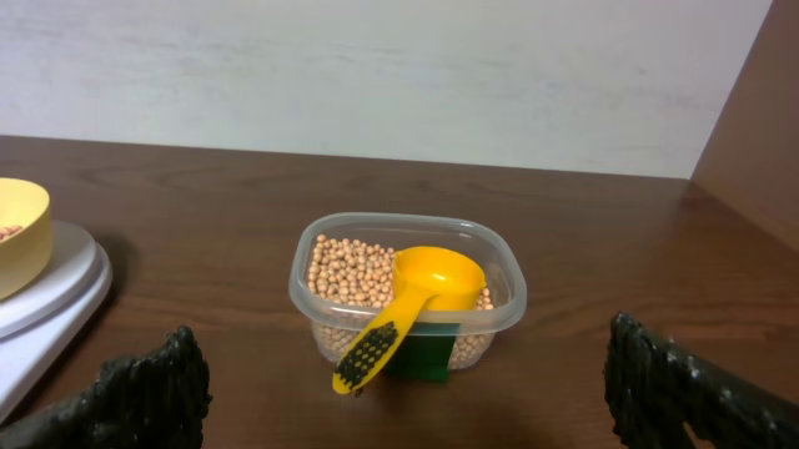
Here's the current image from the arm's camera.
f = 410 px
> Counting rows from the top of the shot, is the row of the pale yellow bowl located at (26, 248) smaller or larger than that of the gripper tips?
Smaller.
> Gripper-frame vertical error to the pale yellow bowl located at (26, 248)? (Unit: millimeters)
Down 52 millimeters.
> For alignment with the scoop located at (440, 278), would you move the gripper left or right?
Right.
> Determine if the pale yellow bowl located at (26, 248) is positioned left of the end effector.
Yes.
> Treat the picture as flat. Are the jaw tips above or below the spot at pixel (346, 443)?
Above.
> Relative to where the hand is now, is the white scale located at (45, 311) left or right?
Left.
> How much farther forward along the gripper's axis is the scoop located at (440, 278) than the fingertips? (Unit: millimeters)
180 millimeters.
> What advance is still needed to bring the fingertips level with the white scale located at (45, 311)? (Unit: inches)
5.7 inches.
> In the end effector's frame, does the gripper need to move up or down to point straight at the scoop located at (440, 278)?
Down.
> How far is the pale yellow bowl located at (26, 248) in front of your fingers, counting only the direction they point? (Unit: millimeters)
156 millimeters.
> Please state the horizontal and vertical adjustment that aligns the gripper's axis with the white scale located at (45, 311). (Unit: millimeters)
Left 235 millimeters / down 94 millimeters.
